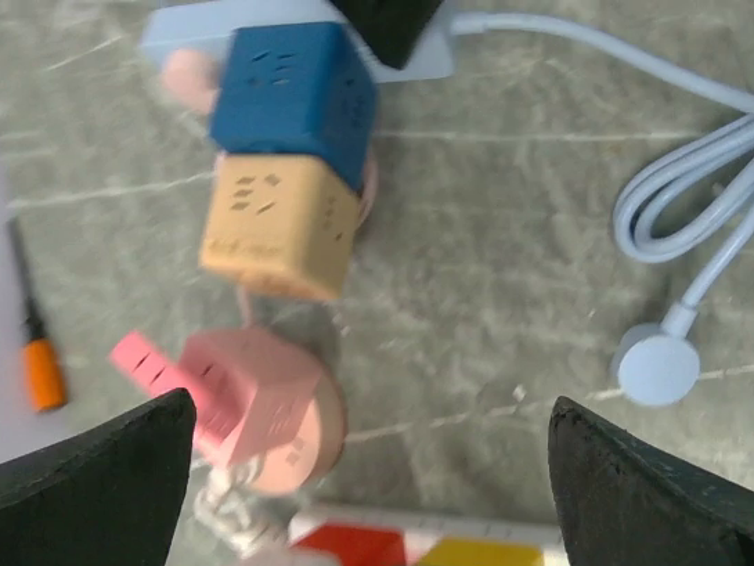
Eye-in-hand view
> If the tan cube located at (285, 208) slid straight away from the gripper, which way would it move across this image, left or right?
Left.
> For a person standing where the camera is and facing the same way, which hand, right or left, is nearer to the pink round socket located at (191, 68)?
Left.
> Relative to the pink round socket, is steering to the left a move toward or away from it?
Toward.
